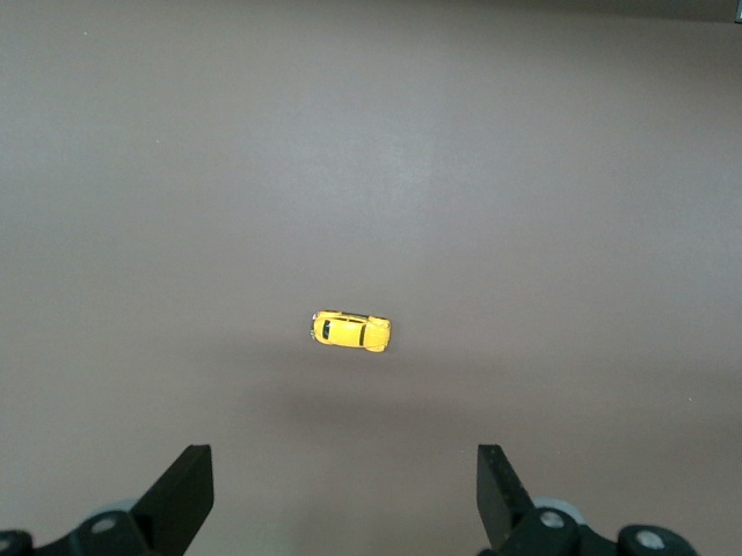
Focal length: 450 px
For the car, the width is 4 centimetres.
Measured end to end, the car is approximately 11 centimetres.
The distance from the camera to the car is 61 centimetres.
